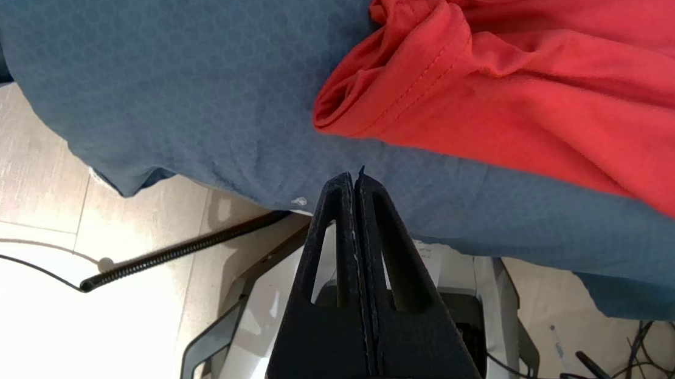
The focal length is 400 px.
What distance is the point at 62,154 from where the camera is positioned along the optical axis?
26.24 inches

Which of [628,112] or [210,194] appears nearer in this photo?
[628,112]

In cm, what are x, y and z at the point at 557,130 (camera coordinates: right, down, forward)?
(11.5, -3.1, 21.1)

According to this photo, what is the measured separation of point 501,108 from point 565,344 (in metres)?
1.059

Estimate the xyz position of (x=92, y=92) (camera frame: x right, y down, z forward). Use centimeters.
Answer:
(-13.0, -5.2, 20.2)

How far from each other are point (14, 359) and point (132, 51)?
78.0 centimetres

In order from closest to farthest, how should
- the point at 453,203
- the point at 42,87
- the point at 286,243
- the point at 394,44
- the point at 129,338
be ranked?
the point at 394,44 < the point at 42,87 < the point at 453,203 < the point at 286,243 < the point at 129,338

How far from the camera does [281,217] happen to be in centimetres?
79.7

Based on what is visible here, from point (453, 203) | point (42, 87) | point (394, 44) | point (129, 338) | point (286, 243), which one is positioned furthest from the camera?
point (129, 338)

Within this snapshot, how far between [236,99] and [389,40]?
0.269ft

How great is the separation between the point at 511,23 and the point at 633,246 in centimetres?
20.9

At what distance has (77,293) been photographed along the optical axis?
2.265 ft

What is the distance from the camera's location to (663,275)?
33.7cm

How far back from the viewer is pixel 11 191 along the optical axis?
64.6 cm

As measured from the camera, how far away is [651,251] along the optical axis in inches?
12.15

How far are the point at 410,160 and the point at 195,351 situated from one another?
474 millimetres

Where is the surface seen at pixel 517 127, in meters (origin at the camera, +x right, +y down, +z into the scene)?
(0.096, -0.033, 0.217)

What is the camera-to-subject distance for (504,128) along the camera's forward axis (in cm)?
21.6

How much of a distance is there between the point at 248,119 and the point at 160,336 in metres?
0.698

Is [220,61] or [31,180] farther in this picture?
[31,180]

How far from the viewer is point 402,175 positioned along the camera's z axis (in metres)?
0.247

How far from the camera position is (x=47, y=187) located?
26.15 inches

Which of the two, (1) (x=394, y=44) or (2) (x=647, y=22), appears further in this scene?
(2) (x=647, y=22)
